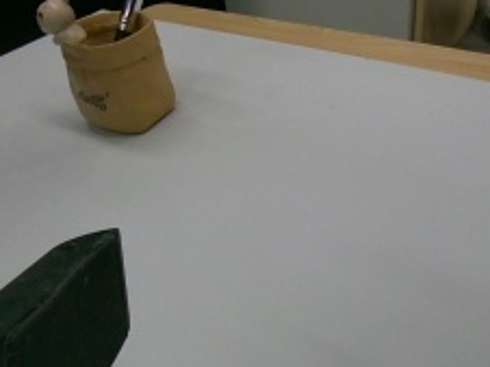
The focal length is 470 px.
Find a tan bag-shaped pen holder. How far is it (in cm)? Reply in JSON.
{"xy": [122, 90], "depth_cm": 36.2}
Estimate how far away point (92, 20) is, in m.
0.378
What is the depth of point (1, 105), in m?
0.458
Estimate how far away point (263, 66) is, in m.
0.460
